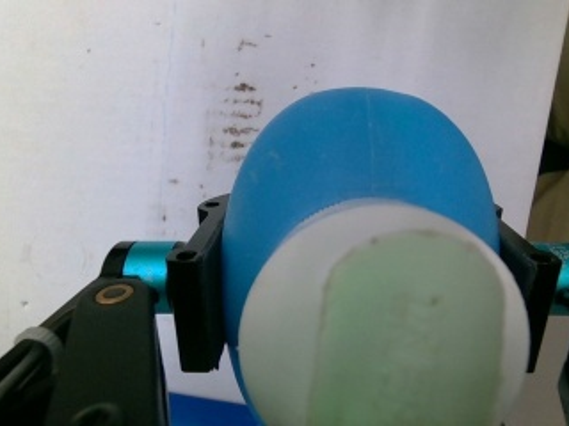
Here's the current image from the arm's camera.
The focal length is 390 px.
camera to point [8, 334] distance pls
14.0 inches
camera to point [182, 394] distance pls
13.4 inches
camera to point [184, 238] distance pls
12.9 inches
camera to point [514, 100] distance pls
11.2 inches
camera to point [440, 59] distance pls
11.4 inches
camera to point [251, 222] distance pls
3.2 inches
